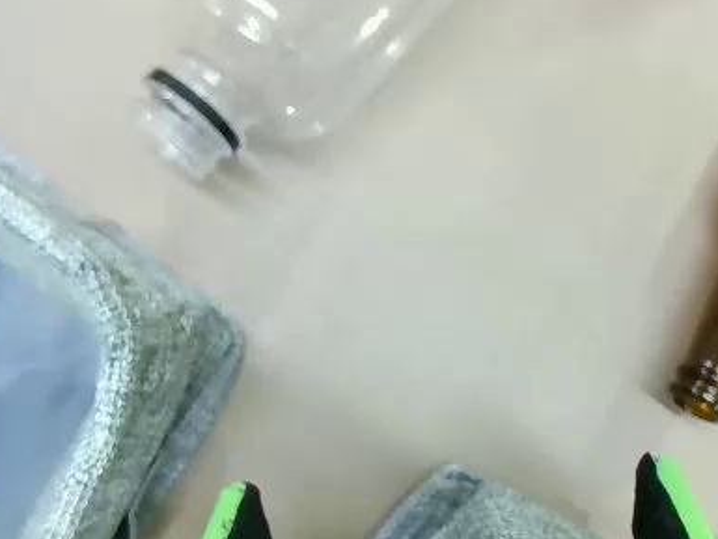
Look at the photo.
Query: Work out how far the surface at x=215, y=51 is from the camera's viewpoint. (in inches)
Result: 10.6 in
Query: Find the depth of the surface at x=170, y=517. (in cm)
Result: 23.3 cm
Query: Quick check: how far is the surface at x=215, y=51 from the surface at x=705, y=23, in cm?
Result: 22.5 cm
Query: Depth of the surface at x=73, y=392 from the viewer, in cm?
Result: 23.5 cm
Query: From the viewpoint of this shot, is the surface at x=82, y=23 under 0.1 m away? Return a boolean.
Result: False
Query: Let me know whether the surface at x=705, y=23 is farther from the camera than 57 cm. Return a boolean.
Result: False
